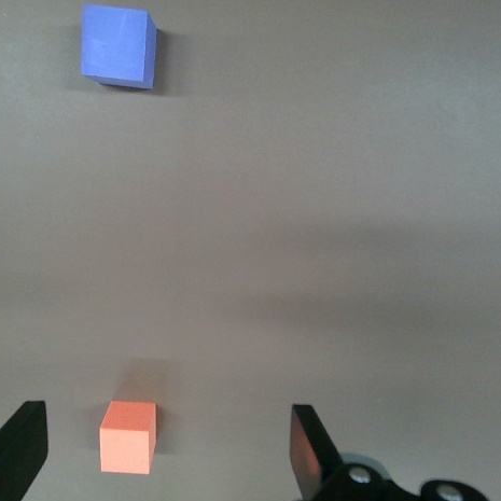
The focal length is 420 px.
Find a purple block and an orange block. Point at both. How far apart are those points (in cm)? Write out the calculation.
Purple block: at (119, 44), depth ~ 38.2 cm
Orange block: at (127, 436), depth ~ 50.3 cm
Difference in the image plane ~ 41.3 cm
Depth difference = 50.3 - 38.2 = 12.1 cm
Straight-line distance = sqrt(difference in the image plane**2 + depth difference**2) = sqrt(41.3**2 + 12.1**2) = 43.0 cm
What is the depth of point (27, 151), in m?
0.468
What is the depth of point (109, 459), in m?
0.512
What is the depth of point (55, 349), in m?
0.536
